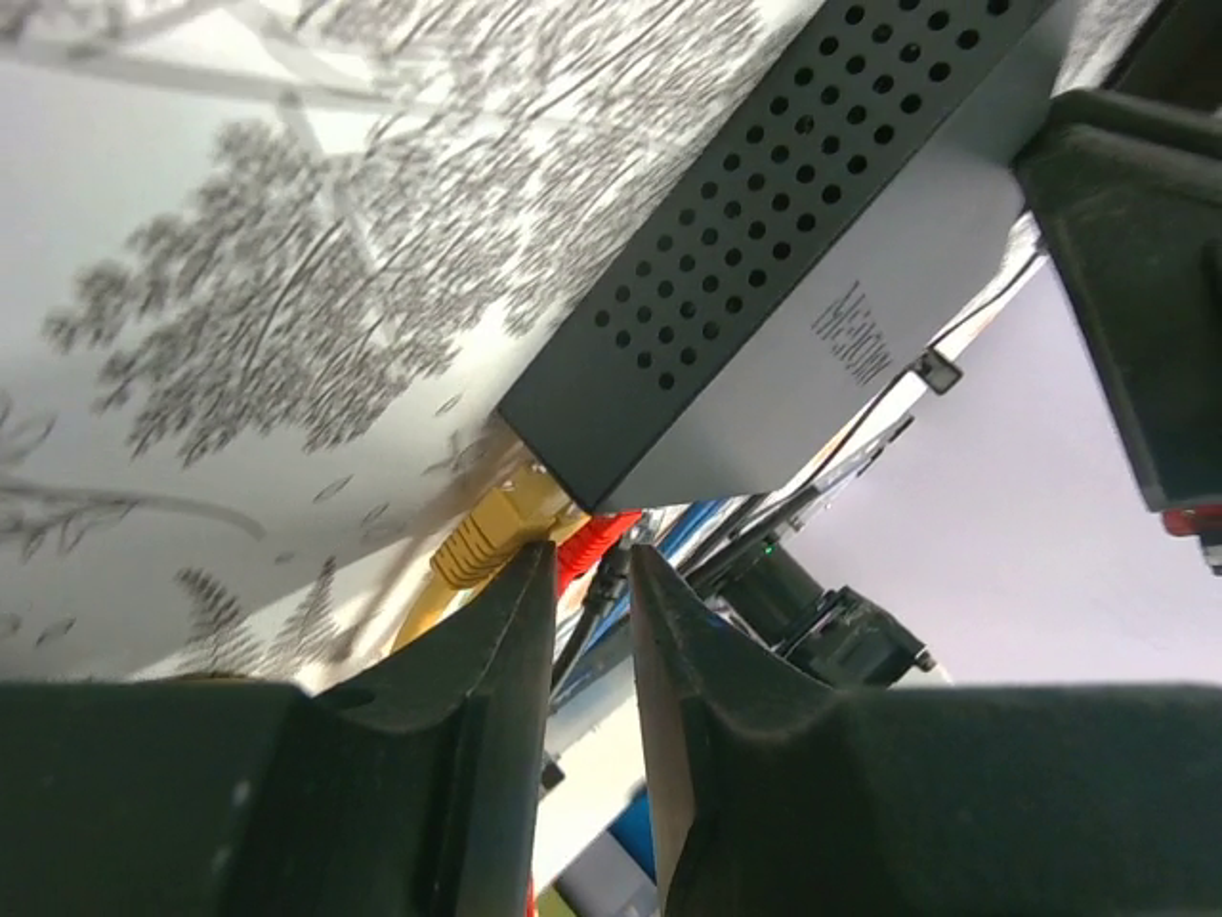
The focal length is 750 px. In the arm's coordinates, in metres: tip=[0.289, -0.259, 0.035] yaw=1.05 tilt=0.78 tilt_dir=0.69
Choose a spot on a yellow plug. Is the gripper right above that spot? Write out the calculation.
Yellow plug: at (487, 535)
Where the gripper would land: (562, 528)
Gap right in the image ~ -0.014 m
Gap up in the image ~ 0.010 m
Image right, in the arm's axes = (cos(yaw), sin(yaw)) = (cos(1.05), sin(1.05)) = (0.498, 0.867)
Image up, in the arm's axes = (-sin(yaw), cos(yaw)) = (-0.867, 0.498)
Move = gap right * image right + gap up * image up = -0.014 * (0.498, 0.867) + 0.010 * (-0.867, 0.498) = (-0.016, -0.007) m
Target = tip + move = (0.289, -0.259) + (-0.016, -0.007) = (0.273, -0.266) m
Distance to move = sqrt((-0.016)**2 + (-0.007)**2) = 0.017 m
Lined up (within 0.02 m)? 0.017 < 0.02, so yes
